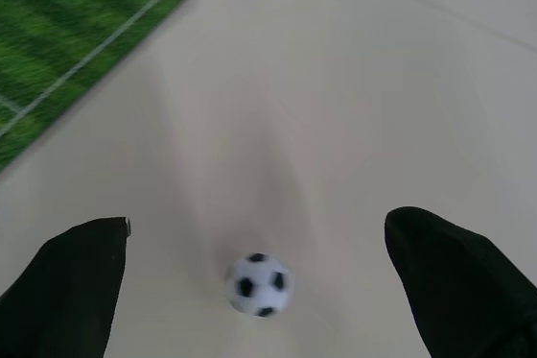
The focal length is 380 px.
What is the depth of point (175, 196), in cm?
15.8
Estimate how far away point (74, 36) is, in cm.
20.2
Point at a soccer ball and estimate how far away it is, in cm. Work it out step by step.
Pixel: (261, 284)
Opposite edges: (226, 285), (291, 285)
Span in pixels = 291 − 226 = 65 px
Physical span ≈ 2.2 cm
Distance from the camera = focal length × physical span ÷ span in pixels = 380 × 2.2 ÷ 65 = 12.9 cm
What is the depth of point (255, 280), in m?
0.123
